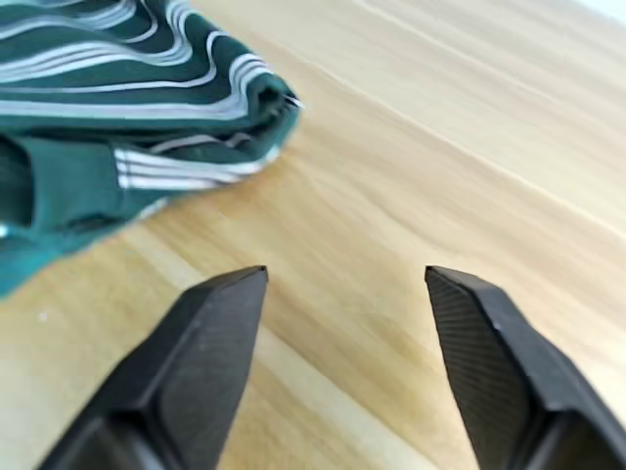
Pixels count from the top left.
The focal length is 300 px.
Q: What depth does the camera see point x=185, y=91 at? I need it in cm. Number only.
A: 14.8
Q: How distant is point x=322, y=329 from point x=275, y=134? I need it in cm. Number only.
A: 9.6
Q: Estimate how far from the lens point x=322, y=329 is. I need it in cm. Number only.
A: 10.9
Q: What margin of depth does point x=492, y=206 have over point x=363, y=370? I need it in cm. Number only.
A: 4.4
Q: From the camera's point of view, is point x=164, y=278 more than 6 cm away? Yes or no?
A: Yes.
